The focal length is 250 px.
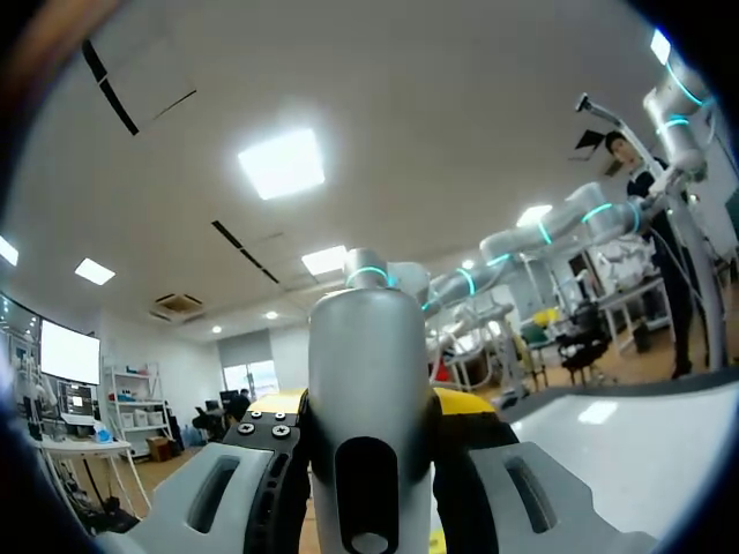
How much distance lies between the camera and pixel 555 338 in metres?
1.70

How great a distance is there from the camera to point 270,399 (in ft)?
0.28

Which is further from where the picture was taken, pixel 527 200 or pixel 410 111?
pixel 527 200

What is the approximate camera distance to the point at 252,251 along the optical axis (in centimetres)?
265.4

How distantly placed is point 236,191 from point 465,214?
2862 millimetres

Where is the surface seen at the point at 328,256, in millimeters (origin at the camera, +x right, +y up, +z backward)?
(-638, 393, -3294)

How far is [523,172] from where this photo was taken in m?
2.48

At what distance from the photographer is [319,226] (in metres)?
2.66

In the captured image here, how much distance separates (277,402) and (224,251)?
2.95 metres

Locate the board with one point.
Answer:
(631, 450)

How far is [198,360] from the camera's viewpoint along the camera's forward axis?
417.3 centimetres

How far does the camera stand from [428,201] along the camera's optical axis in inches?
107.95

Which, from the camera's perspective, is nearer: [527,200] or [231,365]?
[527,200]

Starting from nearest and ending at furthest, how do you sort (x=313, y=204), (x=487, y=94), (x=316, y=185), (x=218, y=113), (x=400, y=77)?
(x=218, y=113), (x=400, y=77), (x=487, y=94), (x=316, y=185), (x=313, y=204)

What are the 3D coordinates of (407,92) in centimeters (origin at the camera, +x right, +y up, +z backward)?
(23.1, 140.1, -136.1)

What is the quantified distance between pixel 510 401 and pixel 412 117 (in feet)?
8.74

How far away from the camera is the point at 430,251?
403.3 cm

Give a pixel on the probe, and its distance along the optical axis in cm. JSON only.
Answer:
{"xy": [371, 371], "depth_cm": 8.0}

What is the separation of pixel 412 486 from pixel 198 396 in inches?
224.99
